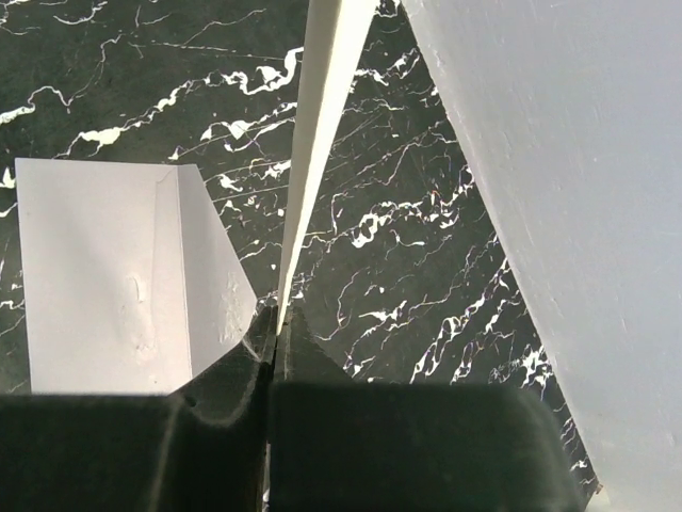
Prompt: Depth to point x=383, y=329, please. (Unit: centimetres)
Response: 47.7 cm

Prompt: Where along the depth axis is point x=126, y=335, counting from the camera? (Unit: centimetres)
Response: 32.9 cm

Prompt: What's the depth to point x=192, y=331? (Unit: centimetres)
Response: 35.8 cm

Prompt: Camera distance of point x=417, y=66? (Unit: centimetres)
Response: 52.2 cm

Prompt: Where along the depth axis is point x=9, y=110, counting from the camera? (Unit: centimetres)
Response: 29.1 cm

